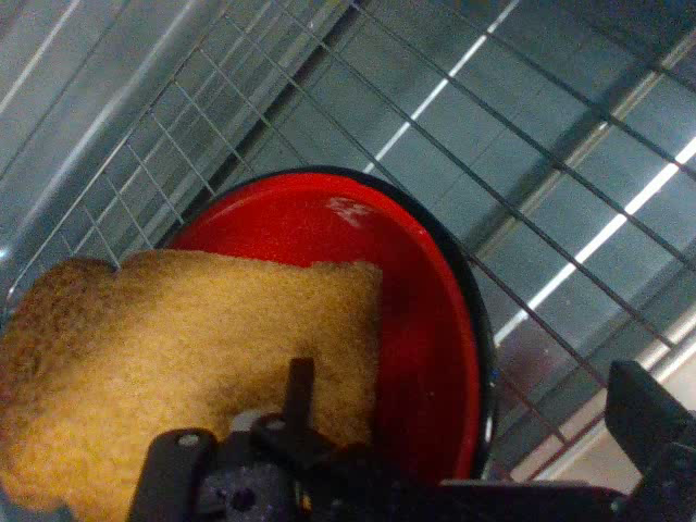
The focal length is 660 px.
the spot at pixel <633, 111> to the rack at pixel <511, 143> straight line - 5.2 cm
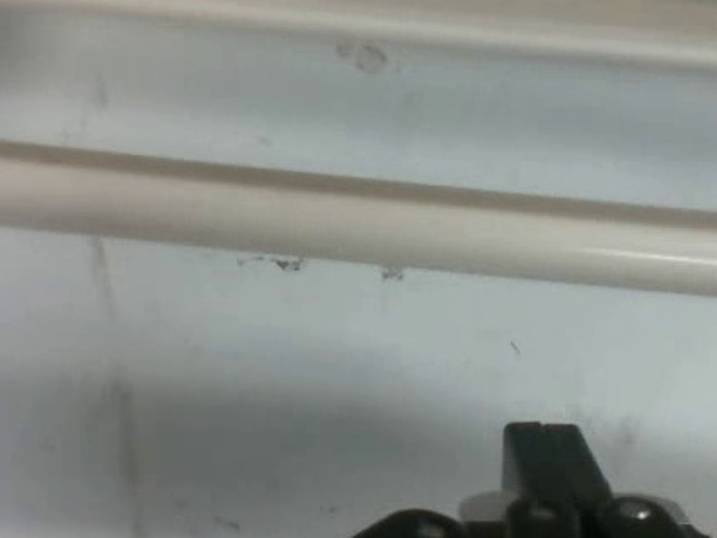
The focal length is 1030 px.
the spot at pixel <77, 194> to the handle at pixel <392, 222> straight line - 6.7 cm
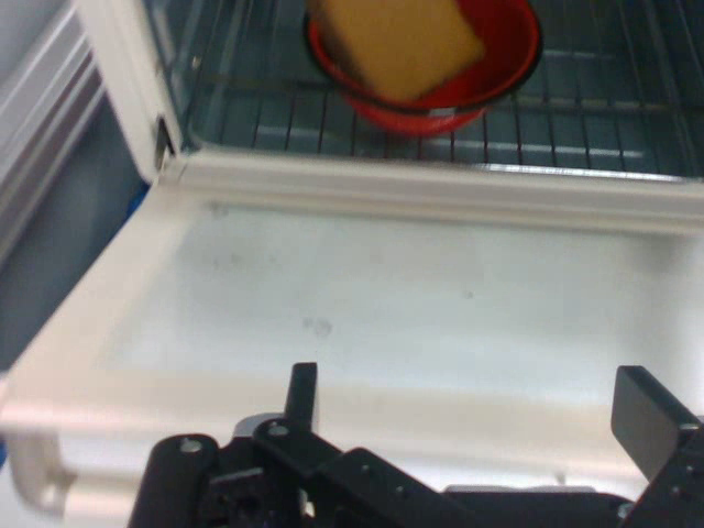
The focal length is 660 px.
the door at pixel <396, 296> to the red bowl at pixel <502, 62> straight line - 17.6 cm
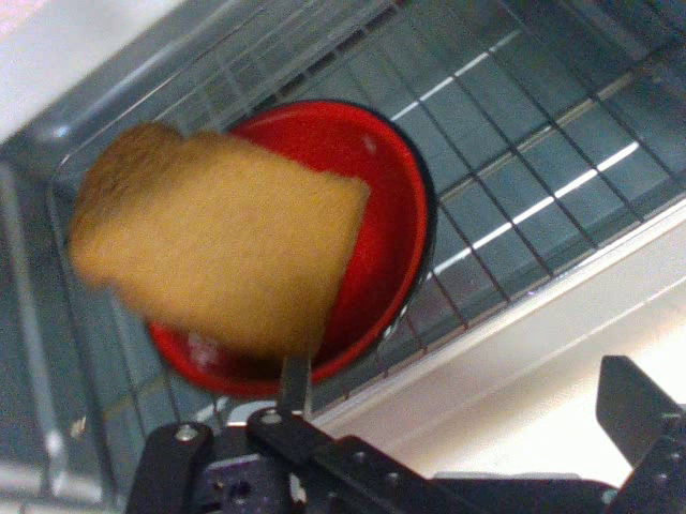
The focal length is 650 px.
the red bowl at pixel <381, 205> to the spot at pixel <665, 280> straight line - 14.1 cm
